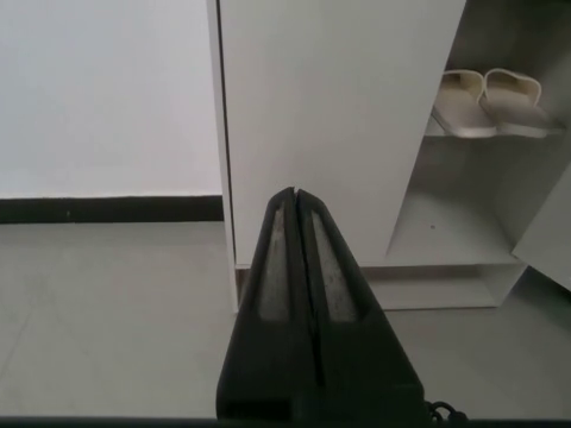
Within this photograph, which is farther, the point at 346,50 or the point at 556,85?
the point at 556,85

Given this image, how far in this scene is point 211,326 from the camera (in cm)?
63.5

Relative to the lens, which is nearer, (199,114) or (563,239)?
(563,239)

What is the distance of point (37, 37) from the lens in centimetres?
56.4

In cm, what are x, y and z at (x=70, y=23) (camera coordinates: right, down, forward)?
(-31.3, -27.8, 55.6)

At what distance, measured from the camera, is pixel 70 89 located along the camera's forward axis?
61.8 centimetres

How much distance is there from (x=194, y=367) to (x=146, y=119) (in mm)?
414

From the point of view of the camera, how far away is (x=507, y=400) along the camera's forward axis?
581mm

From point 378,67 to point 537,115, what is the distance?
0.915ft

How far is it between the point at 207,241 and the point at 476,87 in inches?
20.41

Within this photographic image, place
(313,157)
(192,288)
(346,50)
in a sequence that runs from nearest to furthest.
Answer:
(346,50)
(313,157)
(192,288)

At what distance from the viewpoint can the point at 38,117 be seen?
64.4 cm

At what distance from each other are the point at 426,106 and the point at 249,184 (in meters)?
0.207

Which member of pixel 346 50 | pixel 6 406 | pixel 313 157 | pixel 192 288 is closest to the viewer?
pixel 346 50

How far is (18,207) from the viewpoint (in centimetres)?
75.2

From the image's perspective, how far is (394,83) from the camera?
1.296 feet

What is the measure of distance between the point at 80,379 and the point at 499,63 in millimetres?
808

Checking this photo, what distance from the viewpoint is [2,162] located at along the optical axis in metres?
0.695

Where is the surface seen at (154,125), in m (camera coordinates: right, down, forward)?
(-0.228, -0.153, 0.670)

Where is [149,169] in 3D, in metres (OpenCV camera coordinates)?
(-0.257, -0.084, 0.728)

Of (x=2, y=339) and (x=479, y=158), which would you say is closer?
(x=2, y=339)

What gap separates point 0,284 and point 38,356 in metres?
0.185

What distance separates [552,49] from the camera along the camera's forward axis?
0.543 metres
